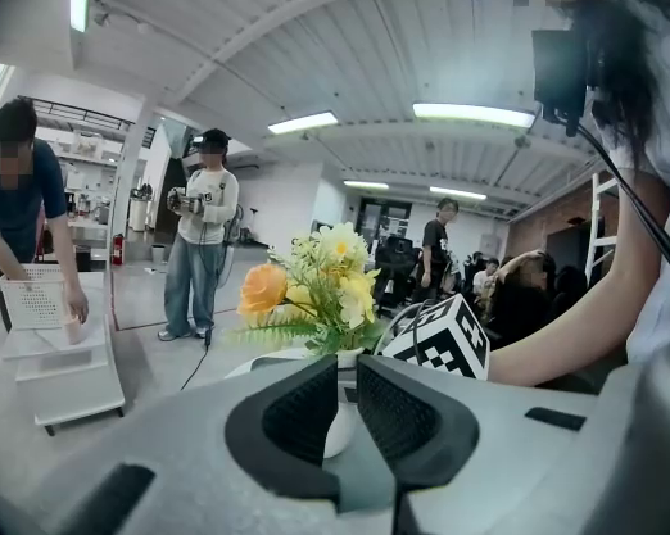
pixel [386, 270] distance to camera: 2314 millimetres.
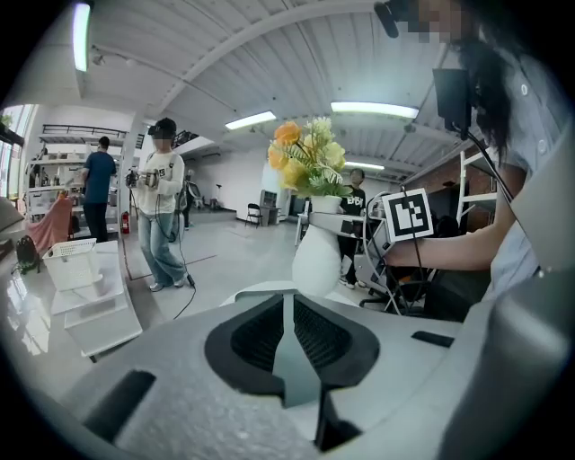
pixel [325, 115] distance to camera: 2209 millimetres.
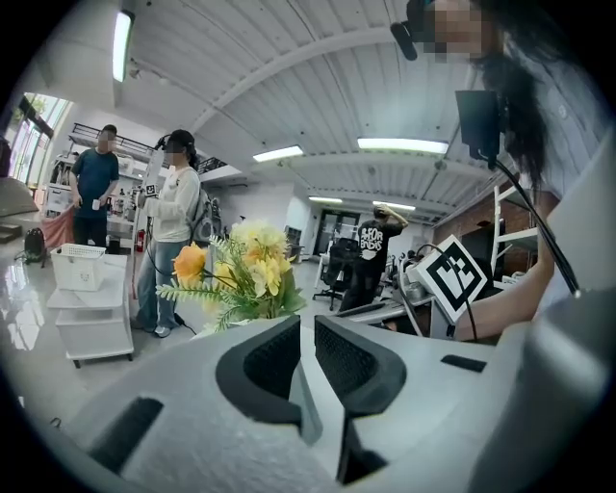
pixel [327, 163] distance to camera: 2914 millimetres.
